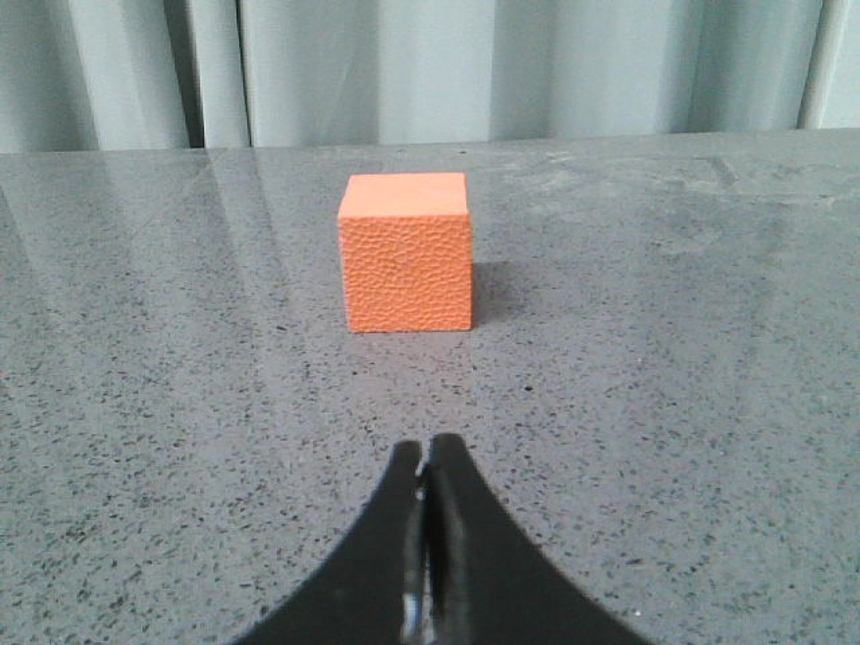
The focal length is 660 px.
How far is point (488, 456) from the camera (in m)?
0.236
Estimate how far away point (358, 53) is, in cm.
61.2
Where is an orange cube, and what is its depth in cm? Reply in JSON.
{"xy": [405, 225], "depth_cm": 29.1}
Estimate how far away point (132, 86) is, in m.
0.612
